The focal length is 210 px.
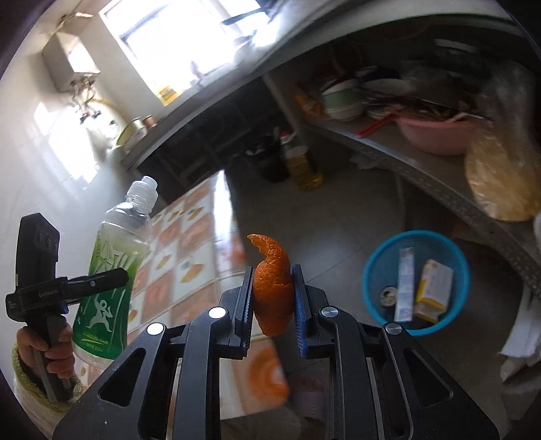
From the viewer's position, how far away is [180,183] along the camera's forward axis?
162.7 centimetres

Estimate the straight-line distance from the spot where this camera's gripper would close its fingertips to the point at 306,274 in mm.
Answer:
686

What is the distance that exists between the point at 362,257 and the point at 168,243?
2.091 ft

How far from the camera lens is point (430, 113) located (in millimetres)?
309

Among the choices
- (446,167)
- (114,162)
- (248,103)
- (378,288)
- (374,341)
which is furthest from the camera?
(248,103)

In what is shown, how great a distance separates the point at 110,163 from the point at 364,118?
1330mm

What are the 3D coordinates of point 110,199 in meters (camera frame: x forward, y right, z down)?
(0.821, -0.856, -0.123)

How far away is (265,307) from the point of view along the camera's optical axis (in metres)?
0.096

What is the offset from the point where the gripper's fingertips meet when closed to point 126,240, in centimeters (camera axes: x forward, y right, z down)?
(4.6, -15.7, -1.9)

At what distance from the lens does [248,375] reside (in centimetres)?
16.6

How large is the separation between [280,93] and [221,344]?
1.031 metres

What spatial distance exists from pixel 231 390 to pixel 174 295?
20.1 centimetres

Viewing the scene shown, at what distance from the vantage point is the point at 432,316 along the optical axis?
0.323 m

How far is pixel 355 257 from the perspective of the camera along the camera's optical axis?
2.384 feet

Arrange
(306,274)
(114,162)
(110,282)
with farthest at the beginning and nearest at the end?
(114,162)
(306,274)
(110,282)

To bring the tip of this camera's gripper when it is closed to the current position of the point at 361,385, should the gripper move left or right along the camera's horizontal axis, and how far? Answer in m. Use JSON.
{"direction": "right", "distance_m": 0.023}

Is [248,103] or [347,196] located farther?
[248,103]

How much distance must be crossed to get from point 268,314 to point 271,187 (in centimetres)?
131.9

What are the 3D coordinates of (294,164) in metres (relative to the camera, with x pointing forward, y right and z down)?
(1.064, 0.099, -0.309)

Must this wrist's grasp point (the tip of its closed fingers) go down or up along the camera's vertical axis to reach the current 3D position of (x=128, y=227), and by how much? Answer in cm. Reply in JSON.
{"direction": "up", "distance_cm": 3.2}

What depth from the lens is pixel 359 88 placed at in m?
0.591

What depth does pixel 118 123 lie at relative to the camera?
3.700ft

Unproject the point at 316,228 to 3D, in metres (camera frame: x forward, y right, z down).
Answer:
(0.930, 0.182, 0.023)

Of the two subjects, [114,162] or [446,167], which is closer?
[446,167]

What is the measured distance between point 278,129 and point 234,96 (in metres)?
0.391

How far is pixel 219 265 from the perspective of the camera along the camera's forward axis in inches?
12.01

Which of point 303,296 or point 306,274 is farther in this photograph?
point 306,274
